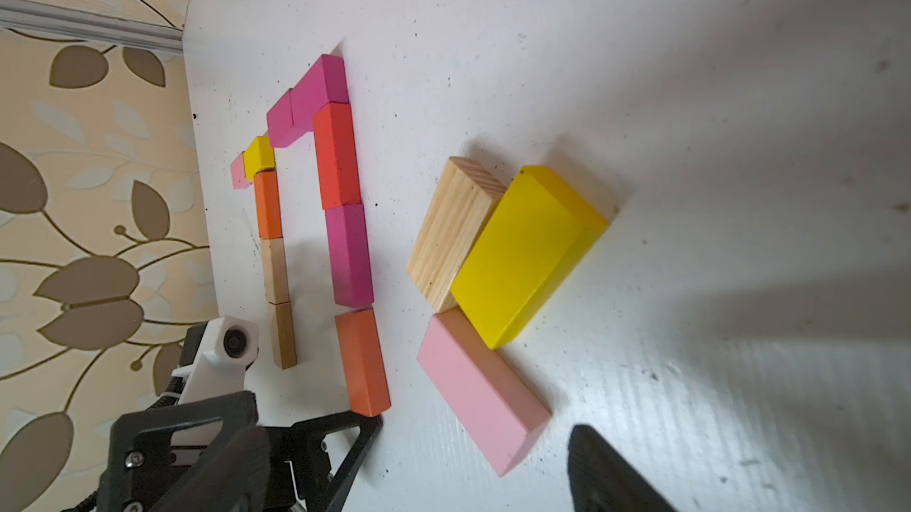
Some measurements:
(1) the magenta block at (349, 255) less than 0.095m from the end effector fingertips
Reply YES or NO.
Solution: NO
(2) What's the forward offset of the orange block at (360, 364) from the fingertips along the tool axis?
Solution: 10.9cm
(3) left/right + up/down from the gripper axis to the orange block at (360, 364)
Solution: left by 3.1cm; down by 7.7cm
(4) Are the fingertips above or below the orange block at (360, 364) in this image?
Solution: below
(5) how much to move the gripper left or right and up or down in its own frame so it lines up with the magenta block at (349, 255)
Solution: left by 3.8cm; down by 2.1cm
